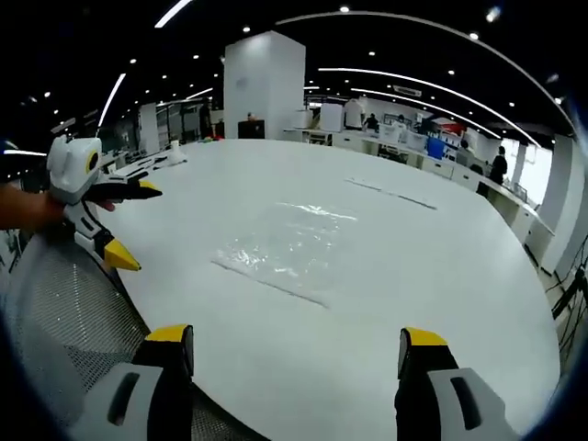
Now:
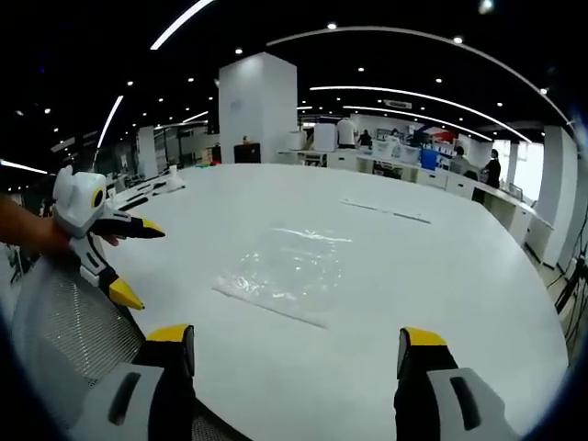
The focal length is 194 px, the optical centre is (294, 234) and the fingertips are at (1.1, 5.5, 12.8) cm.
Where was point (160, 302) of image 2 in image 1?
[157, 271]
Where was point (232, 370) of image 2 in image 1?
[231, 350]
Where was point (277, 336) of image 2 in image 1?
[278, 314]
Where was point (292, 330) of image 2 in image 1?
[293, 308]
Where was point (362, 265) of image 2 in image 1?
[366, 244]
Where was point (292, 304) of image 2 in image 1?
[293, 281]
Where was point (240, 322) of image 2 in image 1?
[239, 297]
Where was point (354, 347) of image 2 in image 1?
[356, 330]
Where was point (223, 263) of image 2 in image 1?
[223, 236]
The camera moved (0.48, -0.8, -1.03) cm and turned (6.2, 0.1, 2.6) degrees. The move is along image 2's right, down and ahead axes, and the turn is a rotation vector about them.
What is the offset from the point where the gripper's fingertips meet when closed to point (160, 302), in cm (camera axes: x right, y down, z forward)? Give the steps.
In image 1: (157, 271)
Lens distortion: too large to triangulate
Depth: about 22.1 cm
Right of the camera: about -19.5 cm
Down from the camera: about 9.9 cm
From the fingertips = (right, down, depth) - fingertips = (-19.5, 9.9, 22.1) - (1.1, 5.5, 12.8) = (-20.6, 4.4, 9.3) cm
Would closing now pinch that exact spot? no
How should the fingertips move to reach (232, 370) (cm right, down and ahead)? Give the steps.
In image 1: (231, 350)
Lens distortion: too large to triangulate
Depth: about 15.3 cm
Right of the camera: about -6.2 cm
Down from the camera: about 13.6 cm
From the fingertips = (right, down, depth) - fingertips = (-6.2, 13.6, 15.3) - (1.1, 5.5, 12.8) = (-7.3, 8.1, 2.5) cm
Would closing now pinch that exact spot? no
